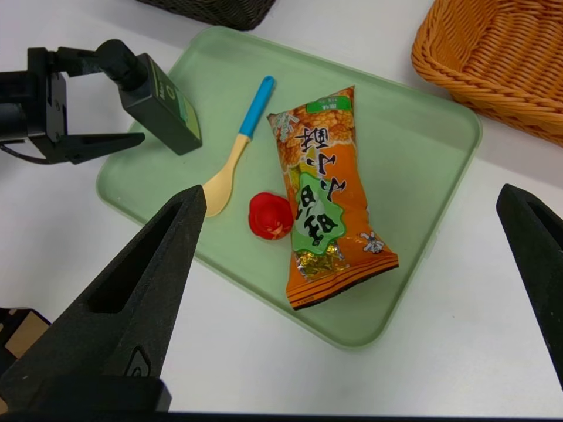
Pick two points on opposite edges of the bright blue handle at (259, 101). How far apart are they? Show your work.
Actual size: about 7.6 cm
Edge pixels: (244, 134), (271, 76)
Apparent size = sqrt((271 - 244)^2 + (134 - 76)^2) = 64 px
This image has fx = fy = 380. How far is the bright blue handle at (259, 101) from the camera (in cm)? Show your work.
Distance from the camera = focal length * actual size / apparent size = 380 * 7.6 / 64 = 45.1 cm
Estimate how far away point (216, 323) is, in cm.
38.0
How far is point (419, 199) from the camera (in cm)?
37.5
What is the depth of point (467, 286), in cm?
34.1
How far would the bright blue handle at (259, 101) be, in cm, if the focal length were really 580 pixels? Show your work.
Distance from the camera = focal length * actual size / apparent size = 580 * 7.6 / 64 = 68.9 cm
